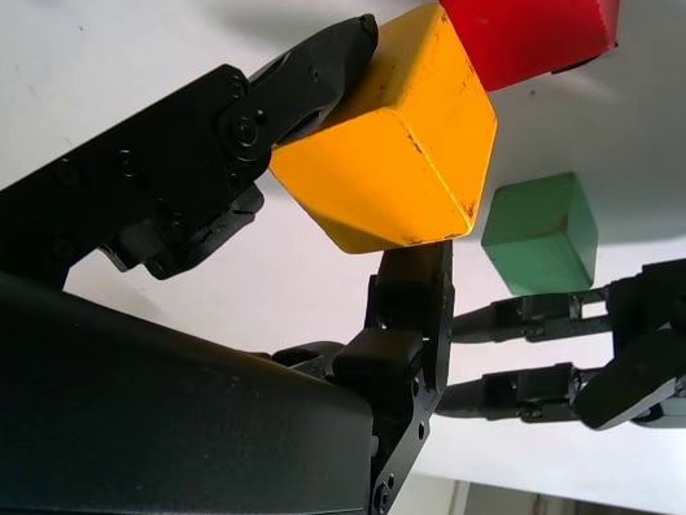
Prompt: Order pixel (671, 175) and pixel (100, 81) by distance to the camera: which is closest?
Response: pixel (671, 175)

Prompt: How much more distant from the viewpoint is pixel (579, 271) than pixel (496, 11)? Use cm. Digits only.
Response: 9.3

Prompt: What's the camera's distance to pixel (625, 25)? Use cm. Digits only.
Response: 21.8

